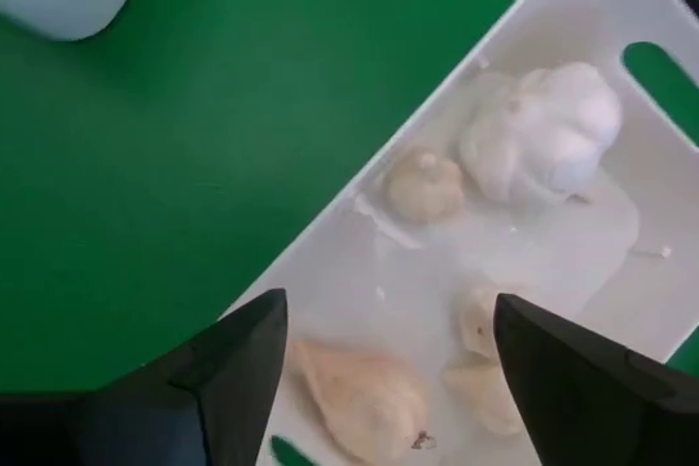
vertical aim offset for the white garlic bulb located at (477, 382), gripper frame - 8.0 centimeters down
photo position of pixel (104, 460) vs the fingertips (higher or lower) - Lower
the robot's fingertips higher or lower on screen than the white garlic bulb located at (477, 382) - Higher
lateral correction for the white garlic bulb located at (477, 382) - Right
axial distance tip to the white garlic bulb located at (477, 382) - 6.6 centimeters
